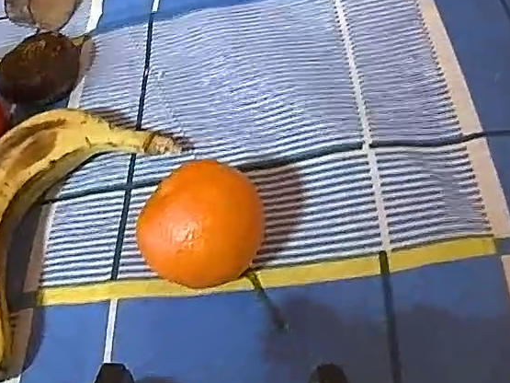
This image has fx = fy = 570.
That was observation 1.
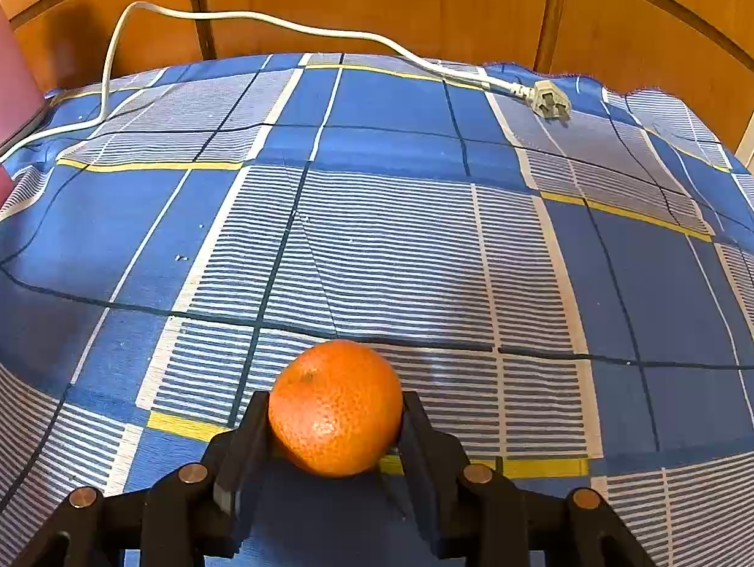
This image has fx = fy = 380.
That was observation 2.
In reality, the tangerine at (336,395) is 1.5 in wide.
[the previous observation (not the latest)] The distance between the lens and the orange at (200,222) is 6.6 in.
